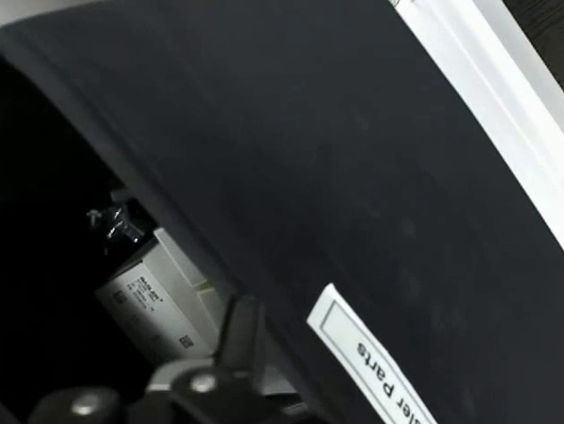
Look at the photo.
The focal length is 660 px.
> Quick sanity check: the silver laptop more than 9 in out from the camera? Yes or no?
Not in frame.
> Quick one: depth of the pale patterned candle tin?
No pale patterned candle tin visible.
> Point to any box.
(334, 136)
